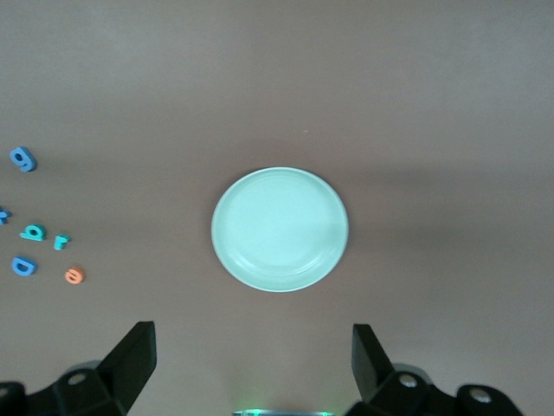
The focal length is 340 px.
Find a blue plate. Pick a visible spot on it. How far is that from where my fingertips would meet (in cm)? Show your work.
Where the fingertips would meet: at (257, 331), depth: about 16.4 cm
Blue plate: at (280, 223), depth: about 51.2 cm
Ahead = object depth - fingertip depth = 51.2 - 16.4 = 34.8 cm
Right of the fingertips: about 1.2 cm
Down from the fingertips: about -3.9 cm
Distance = sqrt(ahead^2 + right^2 + down^2) = sqrt(34.8^2 + 1.2^2 + (-3.9)^2) = 35.0 cm
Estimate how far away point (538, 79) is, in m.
0.445
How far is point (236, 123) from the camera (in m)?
0.467
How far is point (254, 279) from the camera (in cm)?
52.7
